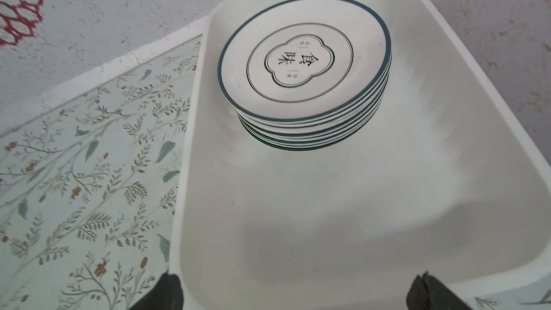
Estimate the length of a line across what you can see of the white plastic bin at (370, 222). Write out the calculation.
Real size ≈ 25.0 cm
Edges: (182, 175), (510, 110)
Size in the image = √((510 - 182)² + (175 - 110)²) = 334 px
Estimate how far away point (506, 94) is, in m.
0.245
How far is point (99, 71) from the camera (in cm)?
42.4
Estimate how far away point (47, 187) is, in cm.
31.3
